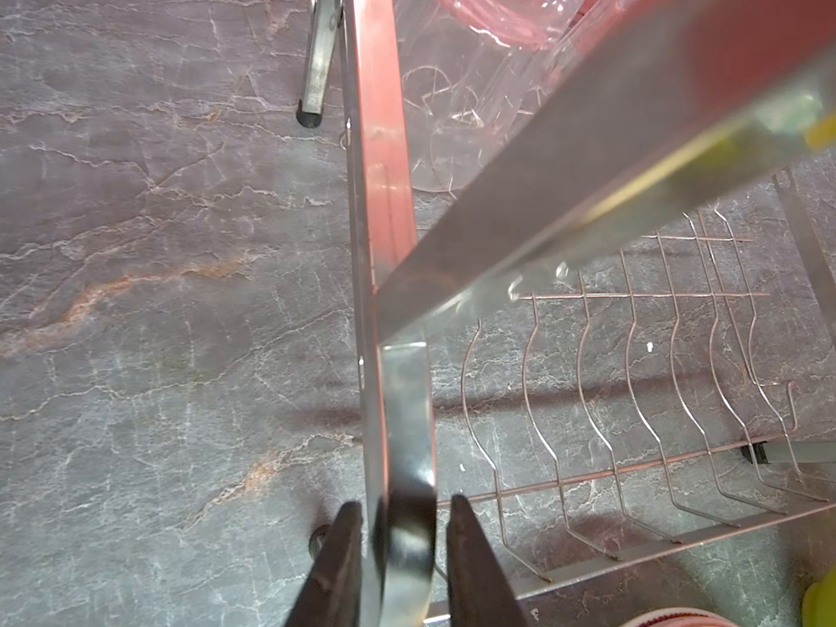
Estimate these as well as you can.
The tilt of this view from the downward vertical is 25°.
